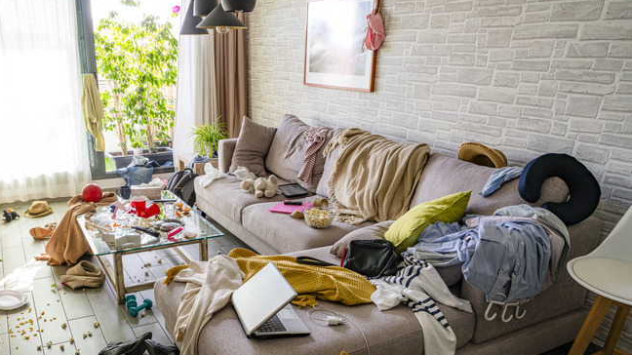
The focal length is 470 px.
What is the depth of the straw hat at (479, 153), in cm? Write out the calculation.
Opposite edges: (457, 149), (508, 163)
Actual span: about 30.6 cm
Span in the image = sqrt((508 - 457)^2 + (163 - 149)^2) = 53 px
Distance = focal length * actual span / span in the image = 470 * 30.6 / 53 = 271.4 cm
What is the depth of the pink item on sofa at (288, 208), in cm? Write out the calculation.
Opposite edges: (273, 205), (312, 206)
Actual span: about 27.6 cm
Span in the image = sqrt((312 - 273)^2 + (206 - 205)^2) = 39 px
Distance = focal length * actual span / span in the image = 470 * 27.6 / 39 = 332.6 cm
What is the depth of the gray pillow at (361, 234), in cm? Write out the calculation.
Opposite edges: (329, 249), (392, 223)
Actual span: about 36.7 cm
Span in the image = sqrt((392 - 329)^2 + (249 - 223)^2) = 68 px
Distance = focal length * actual span / span in the image = 470 * 36.7 / 68 = 253.7 cm
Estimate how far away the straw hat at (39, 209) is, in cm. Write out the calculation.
Opposite edges: (23, 214), (52, 209)
Actual span: about 27.2 cm
Span in the image = sqrt((52 - 23)^2 + (214 - 209)^2) = 29 px
Distance = focal length * actual span / span in the image = 470 * 27.2 / 29 = 440.8 cm
